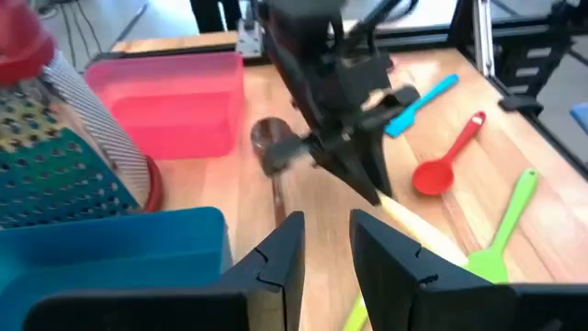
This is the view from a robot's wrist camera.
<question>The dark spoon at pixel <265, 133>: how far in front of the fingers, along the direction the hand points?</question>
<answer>30.6 cm</answer>
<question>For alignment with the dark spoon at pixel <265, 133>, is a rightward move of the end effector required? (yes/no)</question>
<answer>no</answer>
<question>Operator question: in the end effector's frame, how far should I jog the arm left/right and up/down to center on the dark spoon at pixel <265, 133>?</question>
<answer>left 5.3 cm, then down 4.0 cm</answer>
